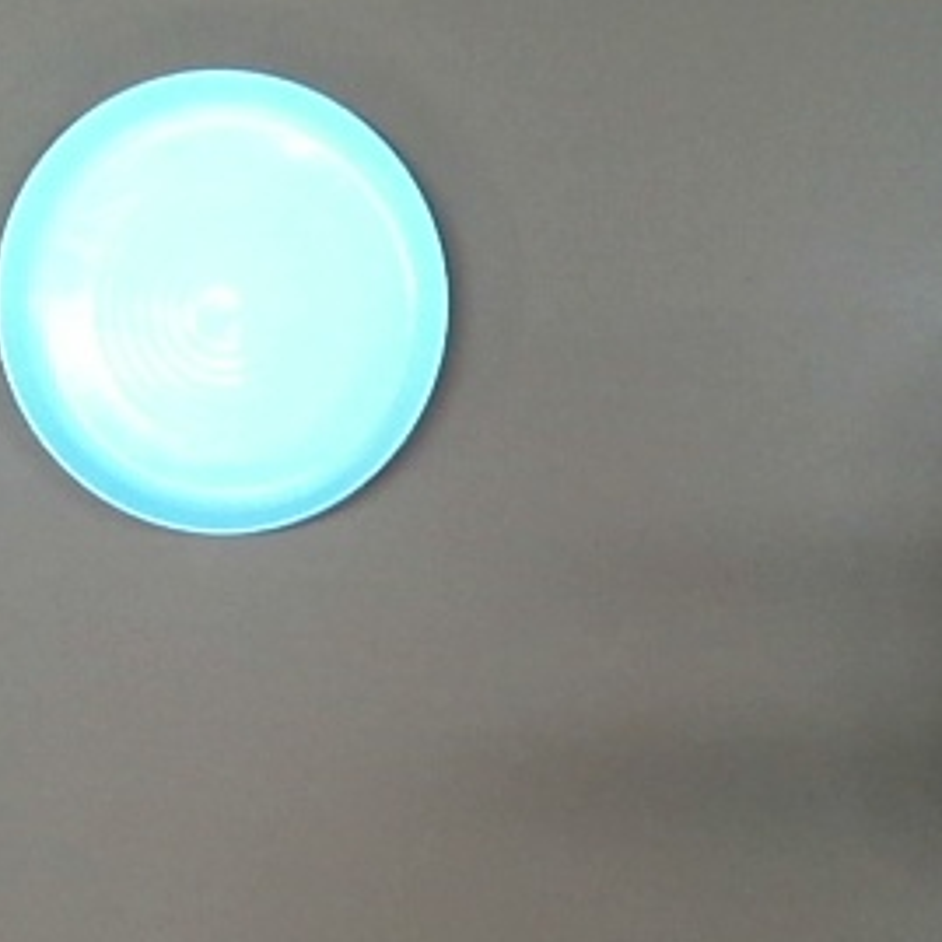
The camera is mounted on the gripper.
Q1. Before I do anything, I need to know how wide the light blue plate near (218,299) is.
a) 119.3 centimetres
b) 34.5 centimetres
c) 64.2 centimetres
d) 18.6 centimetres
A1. d)

